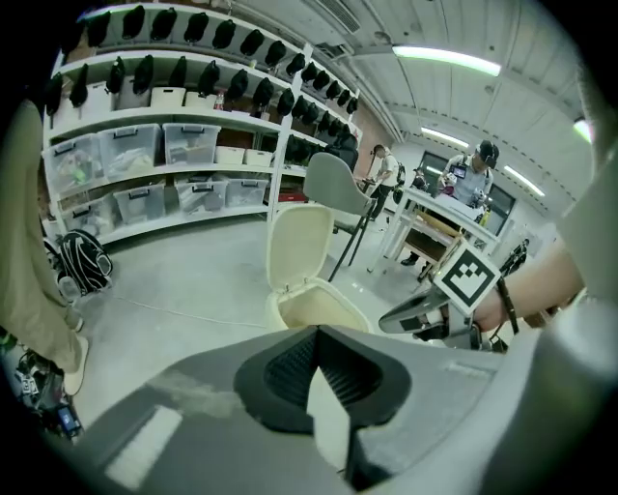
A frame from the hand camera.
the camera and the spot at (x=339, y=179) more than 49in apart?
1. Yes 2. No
2. No
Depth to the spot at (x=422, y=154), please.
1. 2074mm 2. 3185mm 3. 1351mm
2. 3185mm
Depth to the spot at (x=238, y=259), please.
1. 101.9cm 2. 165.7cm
1. 101.9cm
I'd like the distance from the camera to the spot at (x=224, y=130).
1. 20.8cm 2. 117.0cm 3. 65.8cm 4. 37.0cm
2. 117.0cm
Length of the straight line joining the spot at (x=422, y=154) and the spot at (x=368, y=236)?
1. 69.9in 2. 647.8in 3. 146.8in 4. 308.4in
3. 146.8in
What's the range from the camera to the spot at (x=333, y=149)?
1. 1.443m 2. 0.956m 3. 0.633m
1. 1.443m
